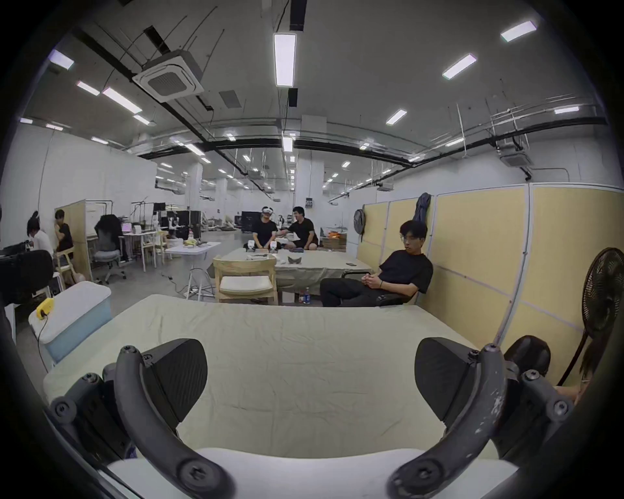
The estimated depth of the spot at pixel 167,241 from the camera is 3.58m.
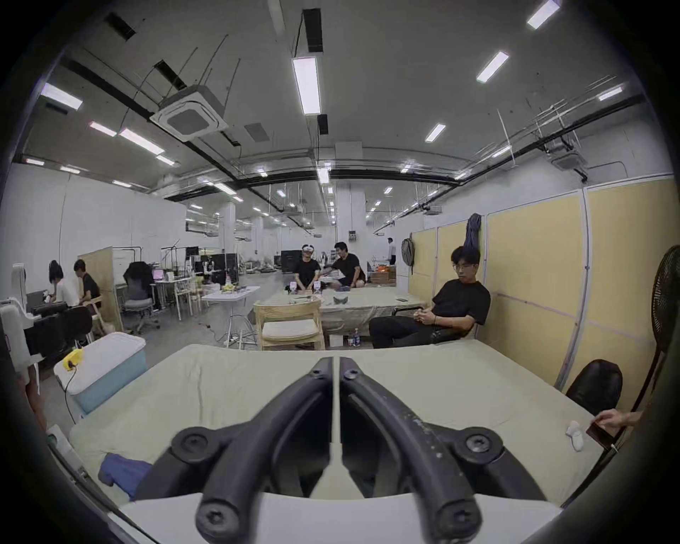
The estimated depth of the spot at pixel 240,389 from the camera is 0.73m.
